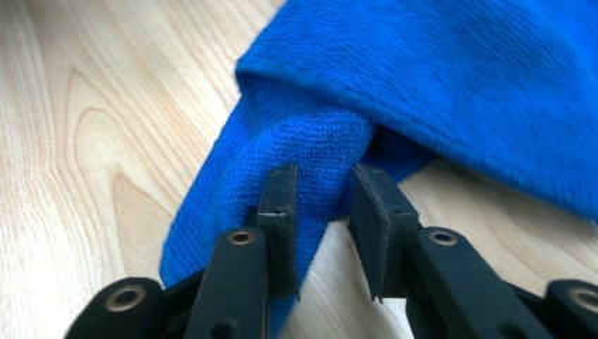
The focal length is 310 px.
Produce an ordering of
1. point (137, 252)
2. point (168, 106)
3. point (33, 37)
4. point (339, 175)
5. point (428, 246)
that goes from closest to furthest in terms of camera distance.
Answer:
point (428, 246) → point (339, 175) → point (137, 252) → point (168, 106) → point (33, 37)

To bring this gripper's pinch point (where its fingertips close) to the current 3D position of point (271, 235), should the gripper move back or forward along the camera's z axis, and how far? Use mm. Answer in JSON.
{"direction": "back", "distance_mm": 39}

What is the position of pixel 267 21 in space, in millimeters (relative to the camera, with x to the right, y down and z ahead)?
(-17, -82, 170)

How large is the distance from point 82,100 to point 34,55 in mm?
48

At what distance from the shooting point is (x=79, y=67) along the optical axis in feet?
0.524

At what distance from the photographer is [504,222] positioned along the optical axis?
11.6cm

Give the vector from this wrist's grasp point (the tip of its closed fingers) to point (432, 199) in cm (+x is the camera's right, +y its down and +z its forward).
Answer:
(4.4, 0.6, 0.9)

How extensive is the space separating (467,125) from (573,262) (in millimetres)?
62

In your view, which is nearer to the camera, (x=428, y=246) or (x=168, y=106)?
(x=428, y=246)

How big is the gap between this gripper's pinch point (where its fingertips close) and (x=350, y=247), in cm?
2.5

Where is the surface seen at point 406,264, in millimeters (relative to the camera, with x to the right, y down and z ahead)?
(26, 23, 72)

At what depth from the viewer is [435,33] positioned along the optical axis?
0.114 m

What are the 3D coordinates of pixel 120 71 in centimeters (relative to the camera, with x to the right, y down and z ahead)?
(-9.2, -5.0, 15.7)

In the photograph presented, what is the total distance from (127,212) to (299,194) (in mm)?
77

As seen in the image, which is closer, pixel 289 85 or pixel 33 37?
pixel 289 85

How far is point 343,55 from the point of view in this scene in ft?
0.360

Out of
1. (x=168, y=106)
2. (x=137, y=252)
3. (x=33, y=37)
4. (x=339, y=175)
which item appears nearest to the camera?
(x=339, y=175)

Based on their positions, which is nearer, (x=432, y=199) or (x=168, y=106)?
(x=432, y=199)

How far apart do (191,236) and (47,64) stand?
0.471ft

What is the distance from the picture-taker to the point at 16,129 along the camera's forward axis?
0.471ft

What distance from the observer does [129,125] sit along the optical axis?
142mm

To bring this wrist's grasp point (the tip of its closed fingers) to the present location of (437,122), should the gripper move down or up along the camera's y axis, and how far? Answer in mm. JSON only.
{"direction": "up", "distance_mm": 23}

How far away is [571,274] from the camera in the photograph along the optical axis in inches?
4.23

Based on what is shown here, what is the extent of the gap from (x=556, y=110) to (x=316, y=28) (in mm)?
93

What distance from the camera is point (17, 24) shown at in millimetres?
176

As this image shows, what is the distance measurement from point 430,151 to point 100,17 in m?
0.194

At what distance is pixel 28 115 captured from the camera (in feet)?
0.482
